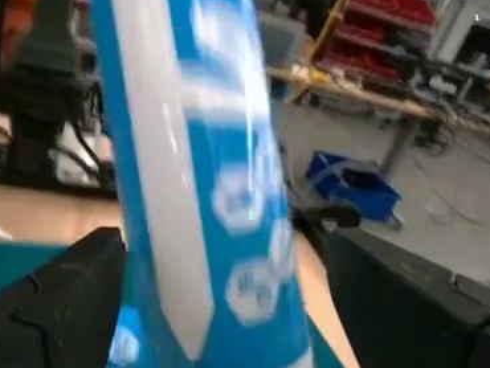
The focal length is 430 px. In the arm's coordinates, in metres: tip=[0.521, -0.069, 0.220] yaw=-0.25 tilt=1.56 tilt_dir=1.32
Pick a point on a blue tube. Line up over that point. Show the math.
Blue tube: at (188, 148)
Where the gripper would land: (225, 236)
Offset right in the image ≈ -0.016 m
Offset up in the image ≈ -0.004 m
Image right, in the arm's axes = (cos(yaw), sin(yaw)) = (cos(-0.25), sin(-0.25)) = (0.969, -0.247)
Image up, in the arm's axes = (-sin(yaw), cos(yaw)) = (0.247, 0.969)
Move = offset right × image right + offset up × image up = -0.016 × (0.969, -0.247) + (-0.004) × (0.247, 0.969) = (-0.016, 0.000) m
Goal = tip + move = (0.521, -0.069) + (-0.016, 0.000) = (0.505, -0.069) m
Length of the move = √((-0.016)² + 0.000²) = 0.016 m
Already lined up (within 0.02 m)? 0.016 < 0.02, so yes
